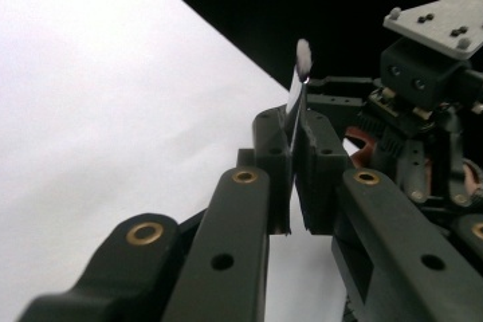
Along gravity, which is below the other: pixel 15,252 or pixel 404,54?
Pixel 15,252.
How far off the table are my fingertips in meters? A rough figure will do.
0.15 m.
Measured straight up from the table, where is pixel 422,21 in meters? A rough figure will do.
0.21 m.
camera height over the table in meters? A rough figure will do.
0.20 m.
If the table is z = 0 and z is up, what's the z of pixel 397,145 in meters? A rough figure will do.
0.15 m.
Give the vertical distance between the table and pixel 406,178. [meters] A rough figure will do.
0.15 m.
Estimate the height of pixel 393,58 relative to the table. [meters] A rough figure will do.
0.18 m.
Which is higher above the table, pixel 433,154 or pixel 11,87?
Pixel 433,154.
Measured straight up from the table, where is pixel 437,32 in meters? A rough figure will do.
0.21 m.
